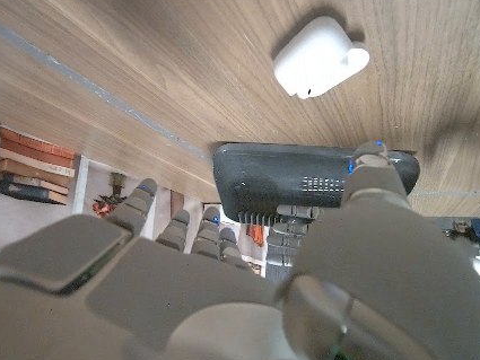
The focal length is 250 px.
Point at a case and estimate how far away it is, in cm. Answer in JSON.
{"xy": [321, 56], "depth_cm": 18.1}
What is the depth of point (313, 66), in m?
0.188
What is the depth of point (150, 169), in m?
0.573
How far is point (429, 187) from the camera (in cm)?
46.5
